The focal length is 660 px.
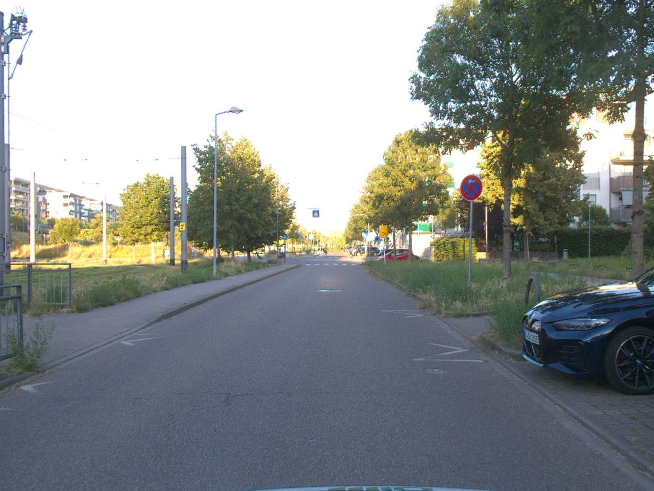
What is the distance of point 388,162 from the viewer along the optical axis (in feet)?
137

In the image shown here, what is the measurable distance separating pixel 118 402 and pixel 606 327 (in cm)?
500

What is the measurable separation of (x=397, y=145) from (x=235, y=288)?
22104 millimetres

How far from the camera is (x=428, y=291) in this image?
17520 mm

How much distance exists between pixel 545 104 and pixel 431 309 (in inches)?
245

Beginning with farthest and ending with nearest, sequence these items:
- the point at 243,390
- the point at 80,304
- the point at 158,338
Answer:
the point at 80,304 → the point at 158,338 → the point at 243,390

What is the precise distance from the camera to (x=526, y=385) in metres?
7.30

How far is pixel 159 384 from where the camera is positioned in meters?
7.54

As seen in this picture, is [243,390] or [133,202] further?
[133,202]

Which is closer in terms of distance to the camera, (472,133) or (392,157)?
(472,133)

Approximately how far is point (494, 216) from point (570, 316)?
48.5 m

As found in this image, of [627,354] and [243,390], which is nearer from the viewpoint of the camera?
[627,354]

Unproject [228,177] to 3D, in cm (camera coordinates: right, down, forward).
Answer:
(-654, -432, 4403)

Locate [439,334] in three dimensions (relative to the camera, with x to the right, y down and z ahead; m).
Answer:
(1.98, 1.49, 11.52)

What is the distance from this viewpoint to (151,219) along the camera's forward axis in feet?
206

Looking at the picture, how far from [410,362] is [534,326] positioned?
6.13ft

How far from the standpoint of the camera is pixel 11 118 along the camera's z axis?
15124 mm

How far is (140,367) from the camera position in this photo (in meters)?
8.64

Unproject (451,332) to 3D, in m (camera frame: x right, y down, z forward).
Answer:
(2.26, 1.49, 11.91)

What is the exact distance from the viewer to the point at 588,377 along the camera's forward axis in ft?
22.4

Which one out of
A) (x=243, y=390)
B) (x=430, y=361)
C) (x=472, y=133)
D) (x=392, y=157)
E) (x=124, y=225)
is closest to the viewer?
(x=243, y=390)

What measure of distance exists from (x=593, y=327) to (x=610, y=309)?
243 mm

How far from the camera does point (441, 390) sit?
7070 millimetres
